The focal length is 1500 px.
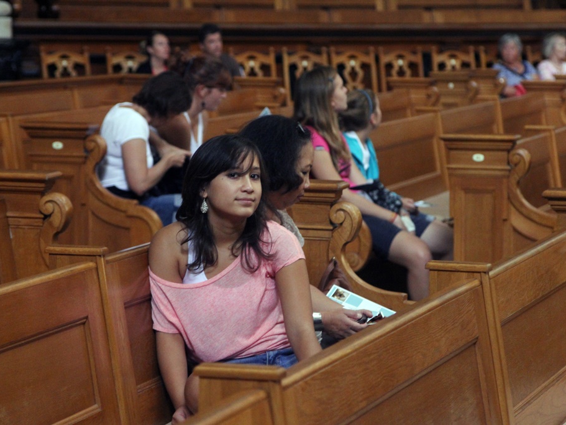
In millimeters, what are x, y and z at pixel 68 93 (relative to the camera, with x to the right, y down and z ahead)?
(-1508, -837, 10518)

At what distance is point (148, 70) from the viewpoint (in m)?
12.1

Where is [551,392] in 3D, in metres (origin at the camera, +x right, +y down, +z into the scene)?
(0.67, 0.45, 3.76)

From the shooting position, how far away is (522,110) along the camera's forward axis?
11221 mm

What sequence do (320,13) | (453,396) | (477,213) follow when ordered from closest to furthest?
(453,396) → (477,213) → (320,13)

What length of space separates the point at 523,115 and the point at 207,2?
616 centimetres

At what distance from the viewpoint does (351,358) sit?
8.11 feet

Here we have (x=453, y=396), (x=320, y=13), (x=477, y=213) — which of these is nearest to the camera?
(x=453, y=396)

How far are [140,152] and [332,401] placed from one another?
3938mm

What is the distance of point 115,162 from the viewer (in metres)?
6.44

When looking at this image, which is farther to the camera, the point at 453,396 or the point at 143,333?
the point at 143,333

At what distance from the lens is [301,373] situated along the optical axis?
2.27 metres

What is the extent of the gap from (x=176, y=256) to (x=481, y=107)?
661 cm

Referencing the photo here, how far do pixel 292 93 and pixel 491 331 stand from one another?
12.9 m

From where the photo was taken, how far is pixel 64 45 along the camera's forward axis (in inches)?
561

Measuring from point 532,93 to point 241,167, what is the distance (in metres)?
8.70

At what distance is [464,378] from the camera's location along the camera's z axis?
3.14 m

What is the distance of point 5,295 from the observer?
3099mm

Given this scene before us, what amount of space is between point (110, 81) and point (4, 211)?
23.4 feet

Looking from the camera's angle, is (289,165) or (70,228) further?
(70,228)

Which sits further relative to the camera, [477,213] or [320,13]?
[320,13]

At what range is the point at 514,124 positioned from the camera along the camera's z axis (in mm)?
11022

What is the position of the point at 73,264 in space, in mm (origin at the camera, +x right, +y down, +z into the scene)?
(-482, 119, 3449)
